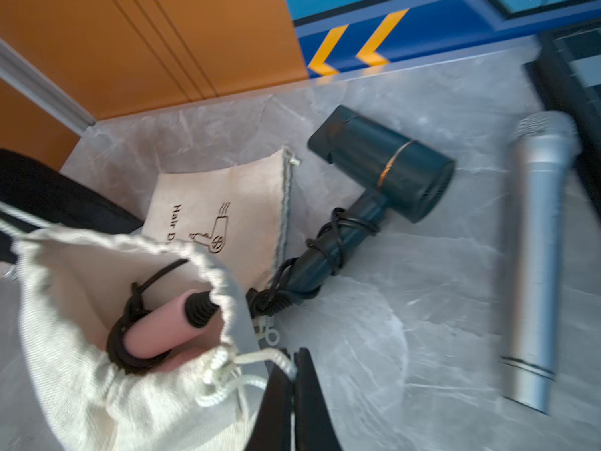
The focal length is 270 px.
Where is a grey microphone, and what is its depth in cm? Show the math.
Position in the image: (545, 146)
Edges: (516, 401), (551, 111)
Apparent span = sqrt((551 - 516)^2 + (401 - 111)^2) = 292 px
Real span ≈ 22.7 cm
Depth = focal length * real span / apparent span = 270 * 22.7 / 292 = 21.0 cm
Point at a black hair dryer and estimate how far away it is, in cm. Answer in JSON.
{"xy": [404, 173], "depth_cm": 24.7}
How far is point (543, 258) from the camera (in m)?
0.207
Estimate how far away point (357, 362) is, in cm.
24.7
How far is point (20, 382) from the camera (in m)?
0.371
